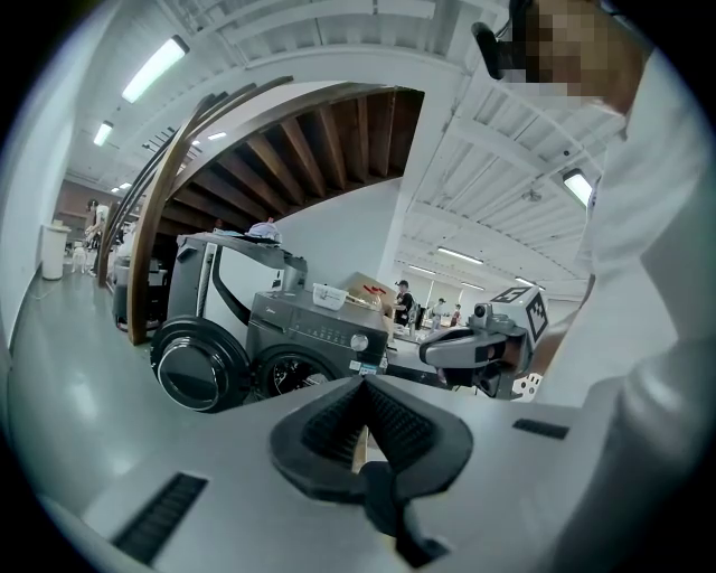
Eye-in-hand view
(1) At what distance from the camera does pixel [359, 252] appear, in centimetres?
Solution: approx. 211 centimetres
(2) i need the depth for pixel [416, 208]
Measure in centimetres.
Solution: approx. 262 centimetres
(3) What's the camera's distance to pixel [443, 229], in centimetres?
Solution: approx. 312 centimetres
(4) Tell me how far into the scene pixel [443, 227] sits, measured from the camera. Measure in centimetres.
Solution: approx. 303 centimetres
